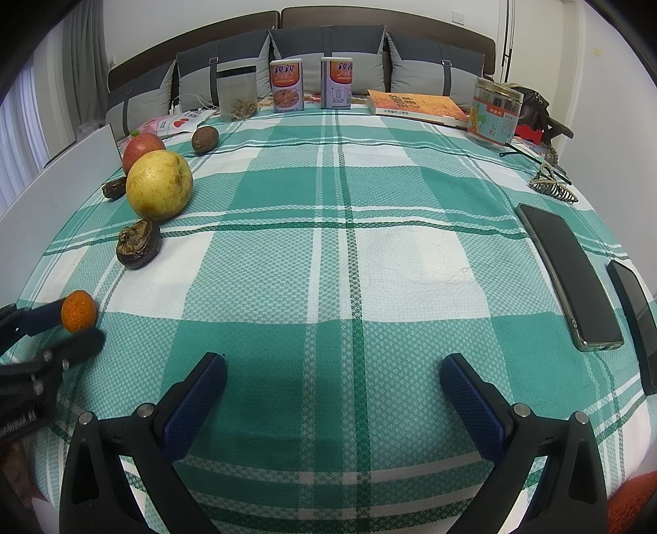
distance from the spot at (392,341) to the spot at (166,364) (metres)	0.116
measured depth of the spot at (452,234) (metres)	0.168
Euclidean distance the spot at (452,234) to the spot at (424,218) (metres)	0.025
camera-to-spot at (166,364) distance (metres)	0.106
distance the spot at (160,112) to the spot at (191,225) (metres)	1.457
